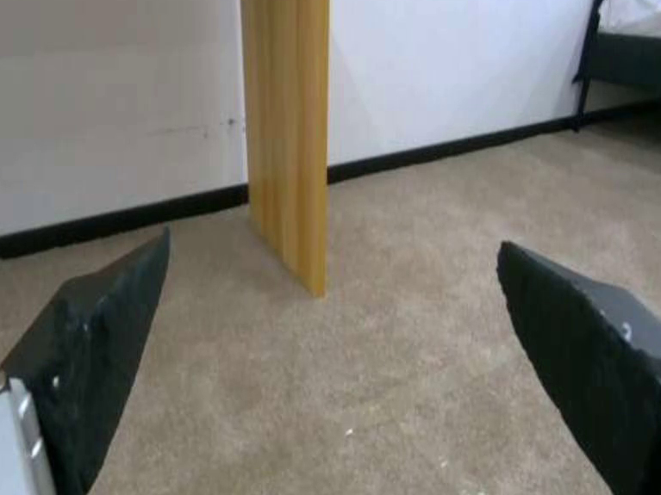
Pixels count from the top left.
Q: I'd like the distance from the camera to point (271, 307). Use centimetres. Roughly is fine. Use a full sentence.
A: The distance from the camera to point (271, 307) is 89 centimetres.
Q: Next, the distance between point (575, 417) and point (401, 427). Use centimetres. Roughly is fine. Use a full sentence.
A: Point (401, 427) lies at a distance from point (575, 417) of about 59 centimetres.
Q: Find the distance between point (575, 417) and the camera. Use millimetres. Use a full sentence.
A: The range from the camera to point (575, 417) is 111 millimetres.
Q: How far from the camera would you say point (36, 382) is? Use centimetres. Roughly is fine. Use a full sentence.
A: From the lens, point (36, 382) is about 9 centimetres away.
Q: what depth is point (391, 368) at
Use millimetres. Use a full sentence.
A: From the lens, point (391, 368) is about 765 millimetres away.
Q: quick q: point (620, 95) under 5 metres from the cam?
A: yes
